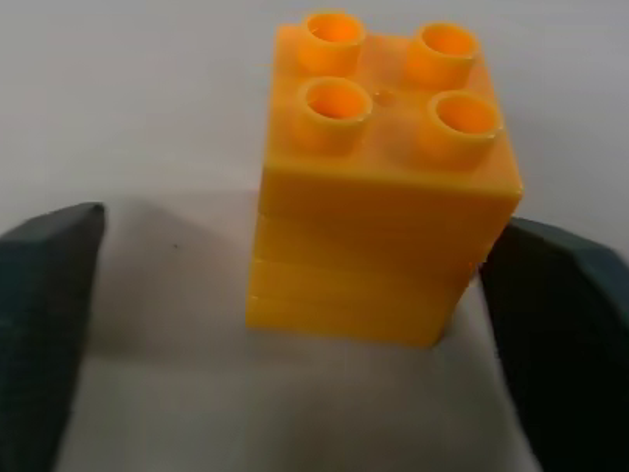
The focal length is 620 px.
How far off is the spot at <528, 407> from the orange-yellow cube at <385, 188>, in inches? That's roughly 1.5in.
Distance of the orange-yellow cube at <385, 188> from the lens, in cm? It's 7.6cm away.
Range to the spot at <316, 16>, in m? Close to 0.088m.
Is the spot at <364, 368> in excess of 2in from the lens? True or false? true
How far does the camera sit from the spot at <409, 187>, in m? Close to 0.075m.
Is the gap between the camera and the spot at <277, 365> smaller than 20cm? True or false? true
